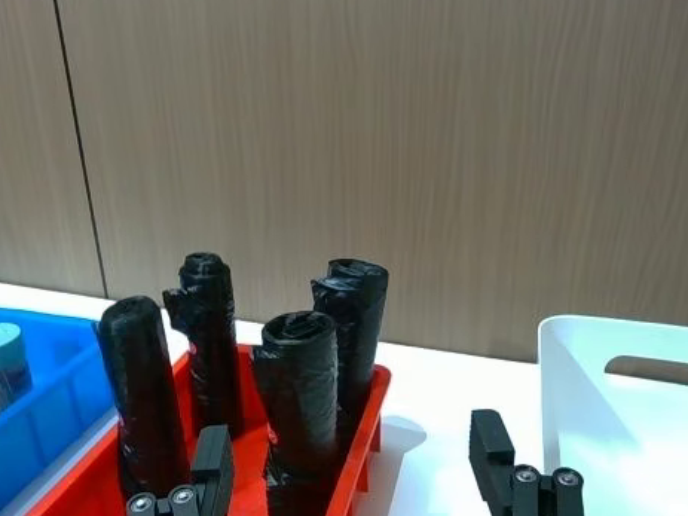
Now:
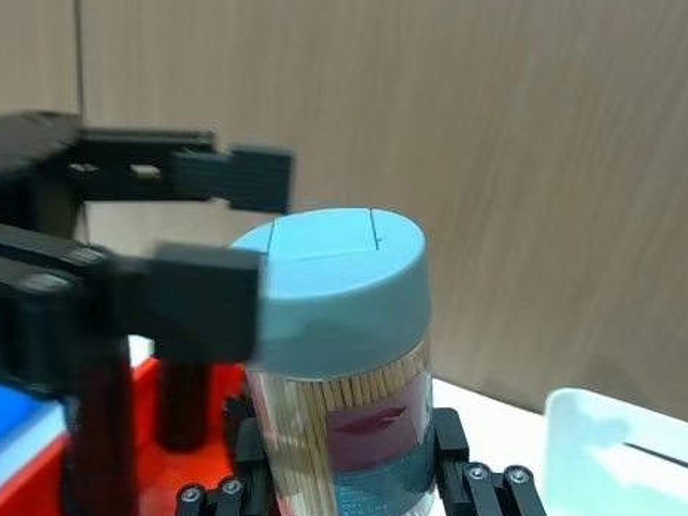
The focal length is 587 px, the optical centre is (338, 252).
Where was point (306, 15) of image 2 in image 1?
[270, 47]
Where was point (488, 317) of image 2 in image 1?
[480, 283]
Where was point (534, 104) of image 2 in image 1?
[479, 83]
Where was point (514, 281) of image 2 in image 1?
[496, 244]
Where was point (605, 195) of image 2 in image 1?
[557, 149]
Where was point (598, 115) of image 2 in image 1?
[535, 80]
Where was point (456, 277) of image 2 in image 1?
[445, 251]
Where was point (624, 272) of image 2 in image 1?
[590, 215]
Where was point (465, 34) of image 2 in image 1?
[408, 35]
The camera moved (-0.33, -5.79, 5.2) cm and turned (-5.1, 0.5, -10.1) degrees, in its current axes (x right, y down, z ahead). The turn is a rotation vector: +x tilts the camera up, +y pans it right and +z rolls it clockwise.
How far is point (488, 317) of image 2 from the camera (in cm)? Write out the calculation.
Same point in image 1: (480, 283)
Lens distortion: small
Corrected for the turn = (480, 283) rotated by (5.1, -0.5, 10.1) degrees = (471, 255)
Parallax in y = 255 − 317 = -62 px
Pixels from centre = 255 − 252 = 3 px
Depth = (focal length × move down − pixels from centre × move ahead) / parallax = (587 × (-5.79) − 3 × 5.2) / (-62) = (-3398.73 − 15.6) / (-62) = -3414.33 / (-62) = 55.1 cm
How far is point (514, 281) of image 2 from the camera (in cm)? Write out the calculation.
Same point in image 1: (496, 244)
Lens distortion: small
Corrected for the turn = (496, 244) rotated by (5.1, -0.5, 10.1) degrees = (495, 219)
Parallax in y = 219 − 281 = -62 px
Pixels from centre = 219 − 252 = -33 px
Depth = (focal length × move down − pixels from centre × move ahead) / parallax = (587 × (-5.79) − (-33) × 5.2) / (-62) = (-3398.73 − (-171.6)) / (-62) = -3227.13 / (-62) = 52.1 cm
